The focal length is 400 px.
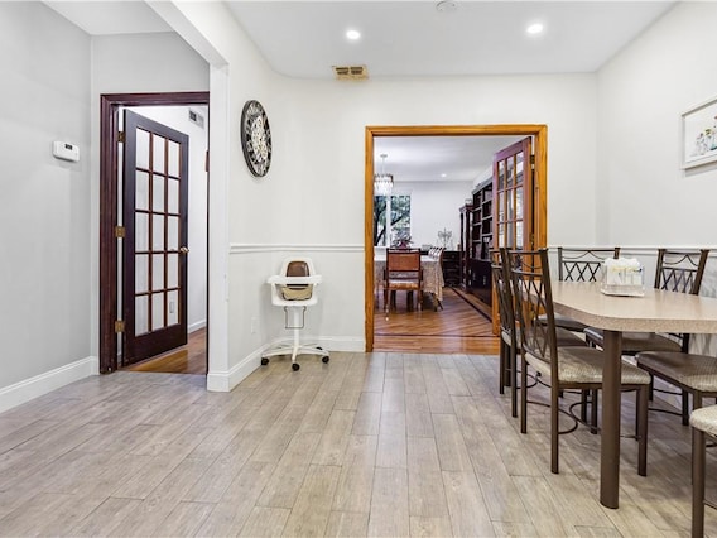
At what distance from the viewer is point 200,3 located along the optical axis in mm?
2423

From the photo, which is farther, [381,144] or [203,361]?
[381,144]

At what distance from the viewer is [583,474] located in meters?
1.71

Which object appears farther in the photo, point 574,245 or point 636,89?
point 574,245

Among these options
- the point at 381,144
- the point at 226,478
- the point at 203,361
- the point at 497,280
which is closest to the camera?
the point at 226,478

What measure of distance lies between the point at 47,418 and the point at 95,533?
1299mm

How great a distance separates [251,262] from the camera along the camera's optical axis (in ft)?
10.7

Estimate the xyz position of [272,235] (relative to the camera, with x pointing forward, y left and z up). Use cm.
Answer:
(371, 78, 30)

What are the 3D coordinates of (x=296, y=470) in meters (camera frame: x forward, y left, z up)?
(1.77, 0.27, -0.87)

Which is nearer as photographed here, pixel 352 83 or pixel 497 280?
pixel 497 280

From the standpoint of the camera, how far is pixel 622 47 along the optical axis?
315 cm

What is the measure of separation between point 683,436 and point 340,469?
1.79 meters

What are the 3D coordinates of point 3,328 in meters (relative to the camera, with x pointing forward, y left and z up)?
(2.47, 2.10, -0.35)

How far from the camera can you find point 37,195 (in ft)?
8.86

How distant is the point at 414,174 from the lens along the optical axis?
8.78m

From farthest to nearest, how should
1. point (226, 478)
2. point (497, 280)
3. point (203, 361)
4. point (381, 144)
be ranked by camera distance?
point (381, 144)
point (203, 361)
point (497, 280)
point (226, 478)

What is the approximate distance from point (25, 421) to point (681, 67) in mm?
4490

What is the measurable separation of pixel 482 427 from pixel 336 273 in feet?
7.02

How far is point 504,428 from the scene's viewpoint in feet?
7.09

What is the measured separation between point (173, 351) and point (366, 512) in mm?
2956

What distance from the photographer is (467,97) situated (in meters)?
3.75

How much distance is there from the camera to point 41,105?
8.93 feet

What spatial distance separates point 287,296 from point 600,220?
2875 millimetres
